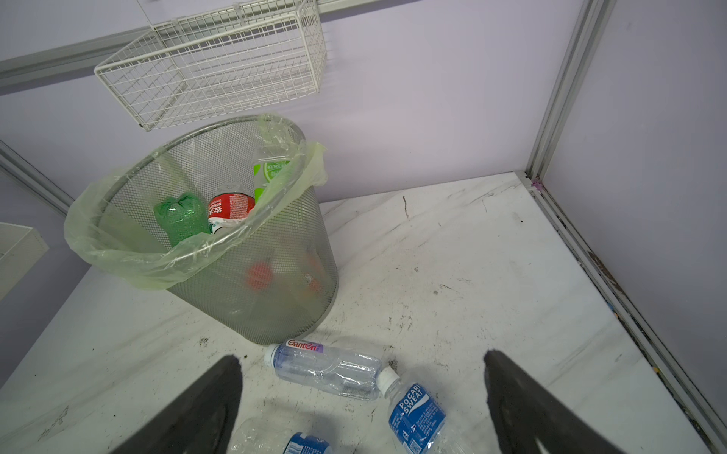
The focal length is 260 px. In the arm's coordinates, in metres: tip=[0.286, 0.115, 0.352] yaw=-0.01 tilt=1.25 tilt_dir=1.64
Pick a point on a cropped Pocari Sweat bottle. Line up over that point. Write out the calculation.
Cropped Pocari Sweat bottle: at (425, 432)
Going straight down, the gripper lands at: (412, 449)
Offset right in the picture: about 0.021 m
Offset up in the picture: about 0.010 m
Picture right, in the arm's axes = (cos(yaw), sin(yaw)) = (cos(-0.01), sin(-0.01)) = (1.000, -0.010)
Picture up, in the arm's axes = (-sin(yaw), cos(yaw)) = (0.010, 1.000)
Move = offset right * picture right + offset up * picture up = 0.021 * (1.000, -0.010) + 0.010 * (0.010, 1.000) = (0.021, 0.010) m
Target = tip + move = (0.286, 0.115) + (0.021, 0.010) = (0.307, 0.125) m
Distance to move = sqrt(0.021^2 + 0.010^2) = 0.023 m
Already lined up (within 0.02 m)? 0.023 >= 0.02, so no
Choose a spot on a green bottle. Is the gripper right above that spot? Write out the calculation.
Green bottle: at (180, 215)
Going straight down, the gripper lands at: (412, 449)
Offset right in the picture: about -0.278 m
Offset up in the picture: about 0.230 m
Picture right, in the arm's axes = (cos(yaw), sin(yaw)) = (cos(-0.01), sin(-0.01)) = (1.000, -0.010)
Picture up, in the arm's axes = (-sin(yaw), cos(yaw)) = (0.010, 1.000)
Move = offset right * picture right + offset up * picture up = -0.278 * (1.000, -0.010) + 0.230 * (0.010, 1.000) = (-0.276, 0.233) m
Target = tip + move = (0.286, 0.115) + (-0.276, 0.233) = (0.010, 0.348) m
Distance to move = sqrt((-0.276)^2 + 0.233^2) = 0.361 m
Lined up (within 0.02 m)? 0.361 >= 0.02, so no
